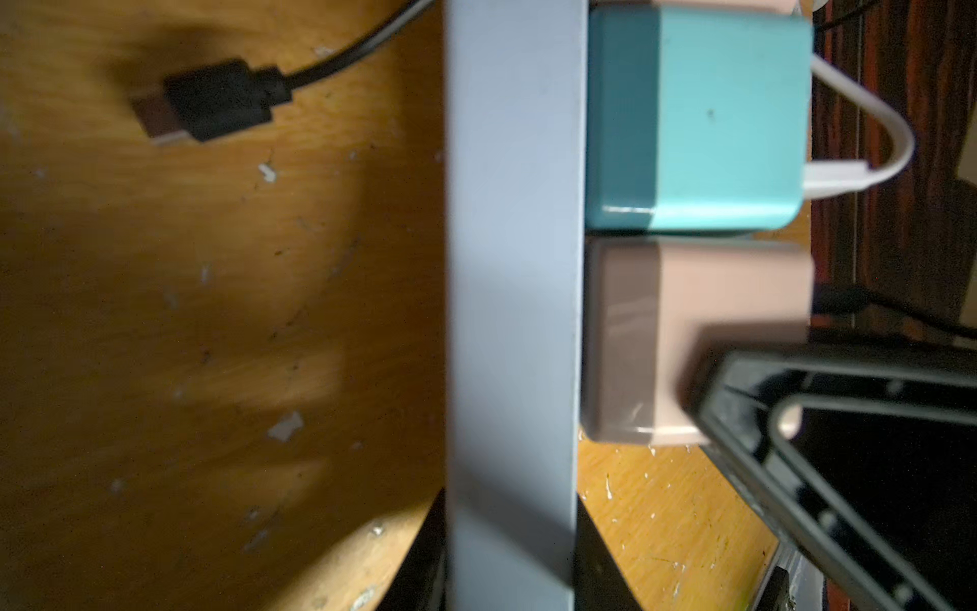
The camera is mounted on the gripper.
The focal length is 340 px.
Exercise: find the lateral displacement from the fingertips to the teal charger at (700, 77). I need it in mm. Tell me briefly. Estimate: 36 millimeters to the right.
What up/down adjustment of the end effector, in its own frame, centers it on the teal charger at (700, 77) (mm)? Tell me briefly. Should be 95 millimeters up.
How far in front of the tool tip does the teal charger at (700, 77) sit along the tool axis, ignoring sideways offset (mm)? Tell me briefly. 11 millimeters more.
